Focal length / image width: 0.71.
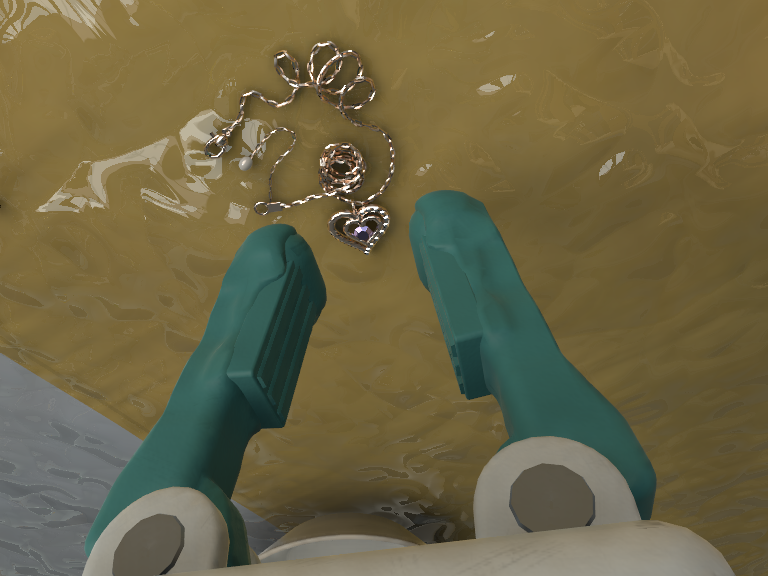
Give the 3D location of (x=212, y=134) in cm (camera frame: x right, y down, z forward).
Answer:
(-4.5, -4.1, 14.6)

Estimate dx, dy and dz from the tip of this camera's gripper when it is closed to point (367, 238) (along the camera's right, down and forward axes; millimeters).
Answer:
(-1, -7, 44)

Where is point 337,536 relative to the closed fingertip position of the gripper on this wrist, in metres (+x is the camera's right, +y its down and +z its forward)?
(-0.016, 0.115, 0.114)

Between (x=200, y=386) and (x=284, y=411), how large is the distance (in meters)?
0.016

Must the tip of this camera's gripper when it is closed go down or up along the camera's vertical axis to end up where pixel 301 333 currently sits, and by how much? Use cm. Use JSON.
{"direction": "down", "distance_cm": 1.7}

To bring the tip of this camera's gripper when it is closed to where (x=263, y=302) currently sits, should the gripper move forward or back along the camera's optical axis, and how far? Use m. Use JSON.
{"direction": "back", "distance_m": 0.019}

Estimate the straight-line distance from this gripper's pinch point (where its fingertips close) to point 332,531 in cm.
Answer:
16.6

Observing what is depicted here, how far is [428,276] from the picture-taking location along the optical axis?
0.340 feet

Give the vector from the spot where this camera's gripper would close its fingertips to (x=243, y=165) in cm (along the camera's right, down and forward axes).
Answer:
(-3.4, -2.5, 2.7)

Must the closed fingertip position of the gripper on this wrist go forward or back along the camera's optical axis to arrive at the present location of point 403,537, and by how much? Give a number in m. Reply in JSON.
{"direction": "forward", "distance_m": 0.123}

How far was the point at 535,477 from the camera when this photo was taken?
2.54 inches

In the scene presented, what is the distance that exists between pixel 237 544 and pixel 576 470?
46 mm

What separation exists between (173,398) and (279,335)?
0.068 ft

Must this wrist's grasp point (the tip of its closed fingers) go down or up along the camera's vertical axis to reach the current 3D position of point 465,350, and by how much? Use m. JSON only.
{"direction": "down", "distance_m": 0.018}

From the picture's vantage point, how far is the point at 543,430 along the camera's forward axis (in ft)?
0.236

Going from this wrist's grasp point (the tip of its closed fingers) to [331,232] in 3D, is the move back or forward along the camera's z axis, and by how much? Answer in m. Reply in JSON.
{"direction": "forward", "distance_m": 0.043}

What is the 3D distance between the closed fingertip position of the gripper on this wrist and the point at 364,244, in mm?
45

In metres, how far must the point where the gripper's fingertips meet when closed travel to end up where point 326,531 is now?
0.168

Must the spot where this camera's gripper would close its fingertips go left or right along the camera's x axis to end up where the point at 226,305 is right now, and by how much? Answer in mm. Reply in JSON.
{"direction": "left", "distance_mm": 27}

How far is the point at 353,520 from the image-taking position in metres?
0.255
